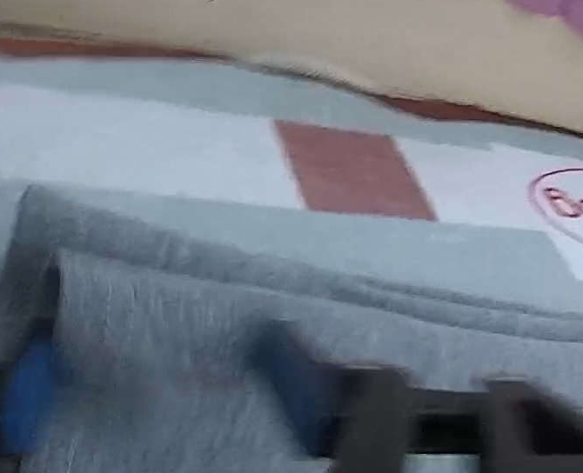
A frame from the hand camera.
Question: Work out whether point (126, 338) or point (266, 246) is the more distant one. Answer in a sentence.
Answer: Of point (126, 338) and point (266, 246), the one sitting further away is point (266, 246).

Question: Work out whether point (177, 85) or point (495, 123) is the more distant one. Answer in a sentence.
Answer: Of point (177, 85) and point (495, 123), the one sitting further away is point (495, 123).

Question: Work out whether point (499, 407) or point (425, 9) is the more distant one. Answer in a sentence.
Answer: Of point (499, 407) and point (425, 9), the one sitting further away is point (425, 9).

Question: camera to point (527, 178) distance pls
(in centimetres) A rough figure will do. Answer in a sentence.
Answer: Point (527, 178) is at a depth of 37 cm.

